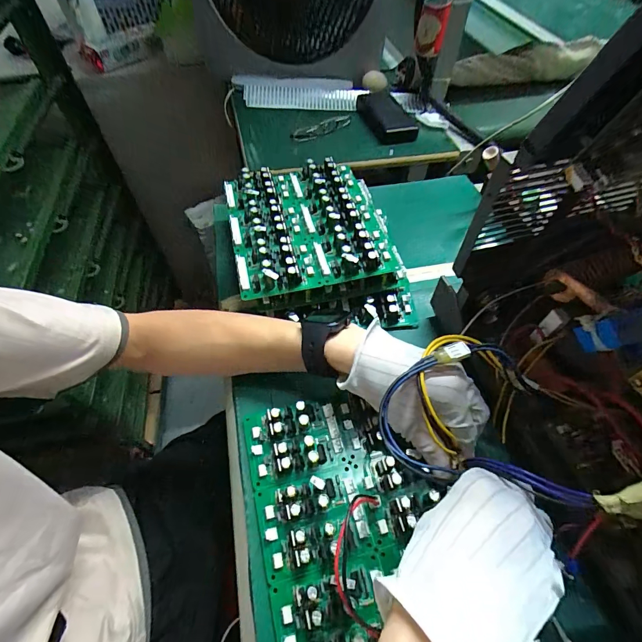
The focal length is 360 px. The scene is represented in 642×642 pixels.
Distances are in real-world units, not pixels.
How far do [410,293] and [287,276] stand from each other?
15.1 centimetres

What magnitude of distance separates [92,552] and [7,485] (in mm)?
178

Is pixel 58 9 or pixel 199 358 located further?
pixel 58 9

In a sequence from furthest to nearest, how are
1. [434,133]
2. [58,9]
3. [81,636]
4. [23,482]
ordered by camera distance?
1. [58,9]
2. [434,133]
3. [81,636]
4. [23,482]

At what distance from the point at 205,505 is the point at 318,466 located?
0.294 metres

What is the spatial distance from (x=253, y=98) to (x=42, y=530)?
773 millimetres

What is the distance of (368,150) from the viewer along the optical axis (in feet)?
2.161

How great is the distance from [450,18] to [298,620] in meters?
0.962

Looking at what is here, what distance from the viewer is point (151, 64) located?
2.760 ft

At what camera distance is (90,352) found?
329 millimetres

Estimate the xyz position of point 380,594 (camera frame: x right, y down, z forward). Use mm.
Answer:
(35, 161, 212)

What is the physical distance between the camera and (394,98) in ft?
2.476

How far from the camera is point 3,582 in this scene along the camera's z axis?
10.89 inches

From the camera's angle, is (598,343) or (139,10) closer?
(598,343)

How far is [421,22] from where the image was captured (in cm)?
66.6

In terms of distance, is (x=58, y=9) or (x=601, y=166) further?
(x=58, y=9)

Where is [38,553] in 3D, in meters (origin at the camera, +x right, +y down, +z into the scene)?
(-0.239, 0.197, 0.305)

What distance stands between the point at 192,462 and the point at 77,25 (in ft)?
3.218

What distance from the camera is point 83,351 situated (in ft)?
1.061

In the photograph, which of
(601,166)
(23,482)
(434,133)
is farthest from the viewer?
(434,133)

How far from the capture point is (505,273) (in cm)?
33.1

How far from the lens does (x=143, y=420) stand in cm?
106.9

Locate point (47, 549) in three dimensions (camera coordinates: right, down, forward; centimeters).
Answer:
(-23.8, 19.8, 31.3)
